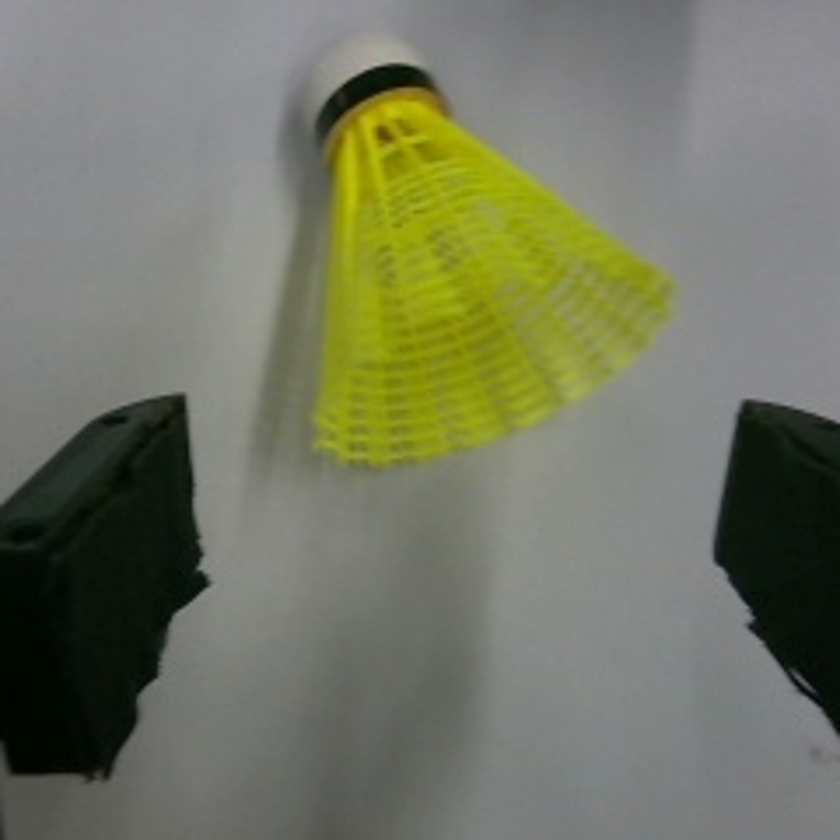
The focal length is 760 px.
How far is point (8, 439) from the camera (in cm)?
15.0
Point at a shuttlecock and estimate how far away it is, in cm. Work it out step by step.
Location: (495, 306)
Opposite edges: (333, 251), (620, 245)
Apparent size = sqrt((620 - 333)^2 + (251 - 245)^2) = 287 px
Real size: about 5.3 cm
Depth = focal length * real size / apparent size = 760 * 5.3 / 287 = 14.0 cm
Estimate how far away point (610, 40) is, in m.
0.180
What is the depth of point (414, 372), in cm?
14.9
